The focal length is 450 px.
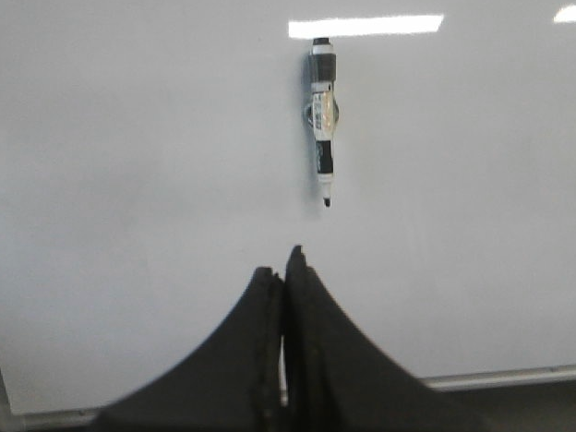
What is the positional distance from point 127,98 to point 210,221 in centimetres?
12.7

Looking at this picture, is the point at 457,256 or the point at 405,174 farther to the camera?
the point at 457,256

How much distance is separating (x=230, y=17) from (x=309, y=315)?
32.6cm

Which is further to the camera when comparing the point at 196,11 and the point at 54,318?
the point at 54,318

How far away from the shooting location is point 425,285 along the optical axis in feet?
1.487

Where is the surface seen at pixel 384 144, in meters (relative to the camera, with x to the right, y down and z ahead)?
(0.087, -0.064, 0.405)

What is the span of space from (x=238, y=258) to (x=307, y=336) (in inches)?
13.77

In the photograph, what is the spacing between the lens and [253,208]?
0.416 metres

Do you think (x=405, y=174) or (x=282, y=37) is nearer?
(x=282, y=37)

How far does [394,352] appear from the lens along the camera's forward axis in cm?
47.6

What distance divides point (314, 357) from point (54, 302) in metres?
0.423

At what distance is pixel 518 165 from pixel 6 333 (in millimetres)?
506

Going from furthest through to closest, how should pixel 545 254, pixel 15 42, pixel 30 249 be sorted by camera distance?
pixel 545 254 > pixel 30 249 > pixel 15 42

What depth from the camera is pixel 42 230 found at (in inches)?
16.12

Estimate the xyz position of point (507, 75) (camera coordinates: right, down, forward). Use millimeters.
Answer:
(190, -122, 391)

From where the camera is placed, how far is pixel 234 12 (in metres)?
0.360

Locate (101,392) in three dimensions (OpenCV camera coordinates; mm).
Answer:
(-188, 178, 468)

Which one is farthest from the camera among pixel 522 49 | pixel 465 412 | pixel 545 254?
pixel 545 254

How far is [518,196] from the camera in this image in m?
0.427

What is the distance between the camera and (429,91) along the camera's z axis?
1.285 feet

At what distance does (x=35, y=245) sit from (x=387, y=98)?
34.1 centimetres

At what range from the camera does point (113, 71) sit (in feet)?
1.210

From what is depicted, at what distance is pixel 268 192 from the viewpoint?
16.24 inches
